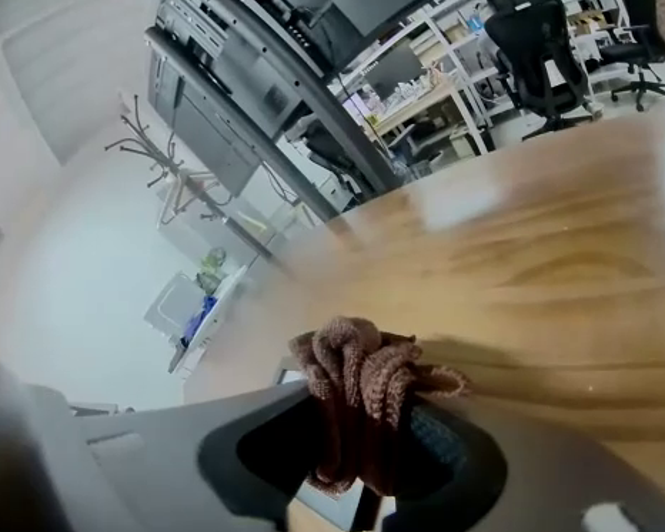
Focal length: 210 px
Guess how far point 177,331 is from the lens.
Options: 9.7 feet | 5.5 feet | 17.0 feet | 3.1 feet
3.1 feet
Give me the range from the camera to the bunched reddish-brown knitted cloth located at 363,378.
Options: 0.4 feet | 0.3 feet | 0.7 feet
0.3 feet
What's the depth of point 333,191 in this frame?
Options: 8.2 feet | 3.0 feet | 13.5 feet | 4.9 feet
8.2 feet
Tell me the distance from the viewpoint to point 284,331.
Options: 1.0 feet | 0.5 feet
1.0 feet
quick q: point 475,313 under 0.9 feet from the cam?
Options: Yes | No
Yes
